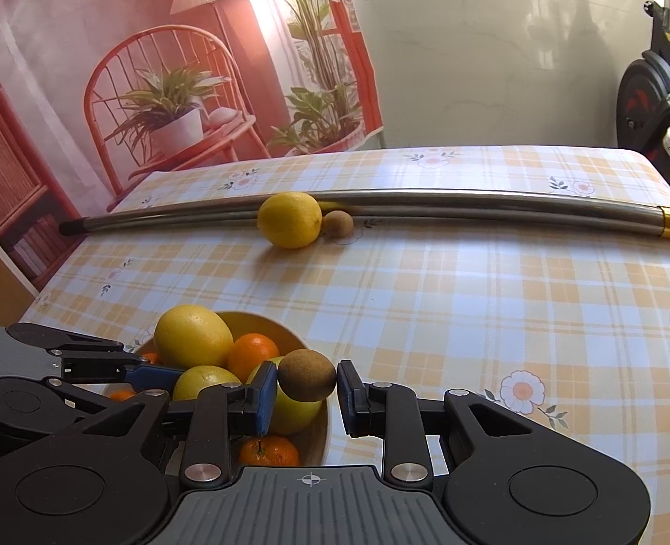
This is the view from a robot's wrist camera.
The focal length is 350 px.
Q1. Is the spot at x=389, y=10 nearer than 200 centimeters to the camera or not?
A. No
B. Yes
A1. B

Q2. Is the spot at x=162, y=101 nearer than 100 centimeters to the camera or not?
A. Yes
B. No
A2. A

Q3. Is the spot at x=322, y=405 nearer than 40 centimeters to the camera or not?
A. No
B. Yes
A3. B

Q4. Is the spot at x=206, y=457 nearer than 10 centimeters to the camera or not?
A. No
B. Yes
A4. B

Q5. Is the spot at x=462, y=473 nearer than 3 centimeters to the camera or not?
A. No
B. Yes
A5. A

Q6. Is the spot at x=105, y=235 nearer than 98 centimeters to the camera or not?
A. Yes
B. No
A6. A

